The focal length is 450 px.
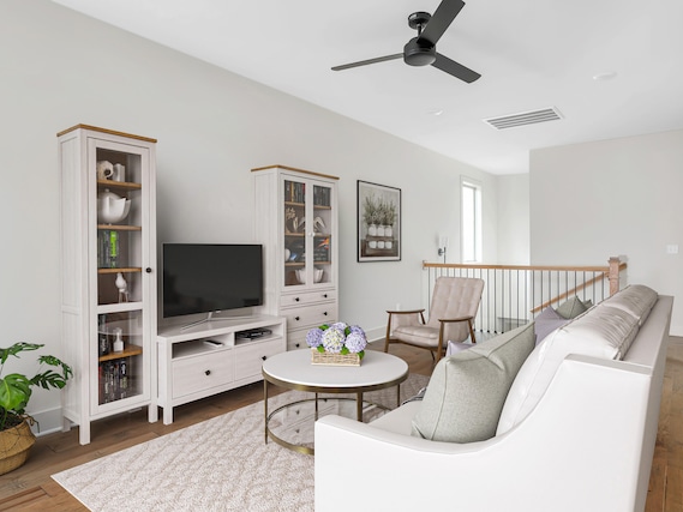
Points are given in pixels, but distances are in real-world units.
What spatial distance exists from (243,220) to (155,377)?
151cm

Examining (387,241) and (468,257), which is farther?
(468,257)

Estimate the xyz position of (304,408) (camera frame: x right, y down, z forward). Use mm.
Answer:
(-254, 1049, 3119)

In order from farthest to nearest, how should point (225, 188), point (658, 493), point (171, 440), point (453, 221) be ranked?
point (453, 221) > point (225, 188) > point (171, 440) > point (658, 493)

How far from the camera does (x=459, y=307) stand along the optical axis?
4.39 m

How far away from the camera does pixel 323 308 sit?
4.14 metres

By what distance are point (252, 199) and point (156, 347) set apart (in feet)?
5.10

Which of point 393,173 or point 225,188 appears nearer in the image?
point 225,188

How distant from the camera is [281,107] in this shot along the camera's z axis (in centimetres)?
430

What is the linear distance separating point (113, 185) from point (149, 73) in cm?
103

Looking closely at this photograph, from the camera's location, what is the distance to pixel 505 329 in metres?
7.29

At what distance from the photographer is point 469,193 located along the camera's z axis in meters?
8.11

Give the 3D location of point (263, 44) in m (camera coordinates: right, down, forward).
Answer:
(-0.57, -1.55, 3.34)

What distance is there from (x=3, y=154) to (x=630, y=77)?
4691mm

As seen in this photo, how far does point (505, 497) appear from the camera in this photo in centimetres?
109

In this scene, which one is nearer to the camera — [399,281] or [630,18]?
[630,18]

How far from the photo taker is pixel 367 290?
5373mm

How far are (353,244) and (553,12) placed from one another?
2.99 metres

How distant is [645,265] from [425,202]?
298 centimetres

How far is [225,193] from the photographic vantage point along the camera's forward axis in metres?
3.79

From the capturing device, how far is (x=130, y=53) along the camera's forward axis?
3.21 m

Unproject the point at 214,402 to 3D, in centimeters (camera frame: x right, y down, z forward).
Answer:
(-93, 107, 334)

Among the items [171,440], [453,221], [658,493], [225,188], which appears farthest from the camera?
[453,221]
